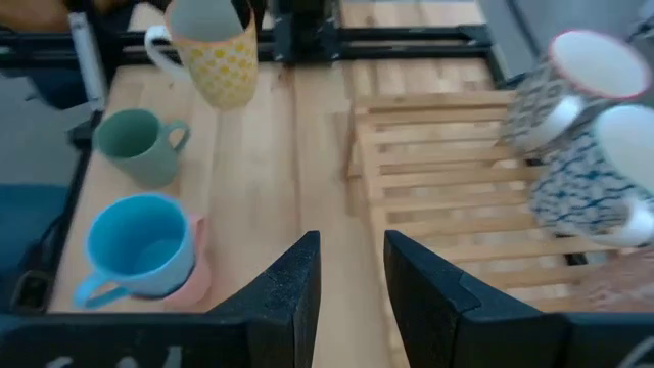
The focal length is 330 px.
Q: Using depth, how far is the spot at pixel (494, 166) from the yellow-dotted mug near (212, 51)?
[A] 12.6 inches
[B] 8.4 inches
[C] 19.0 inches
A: A
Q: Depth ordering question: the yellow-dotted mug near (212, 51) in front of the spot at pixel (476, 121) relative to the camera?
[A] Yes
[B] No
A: A
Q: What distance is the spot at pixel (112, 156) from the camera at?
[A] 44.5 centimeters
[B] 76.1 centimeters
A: A
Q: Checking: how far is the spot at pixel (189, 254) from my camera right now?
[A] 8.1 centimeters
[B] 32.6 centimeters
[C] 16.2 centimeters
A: B
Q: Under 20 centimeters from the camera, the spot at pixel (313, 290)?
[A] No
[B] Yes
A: B
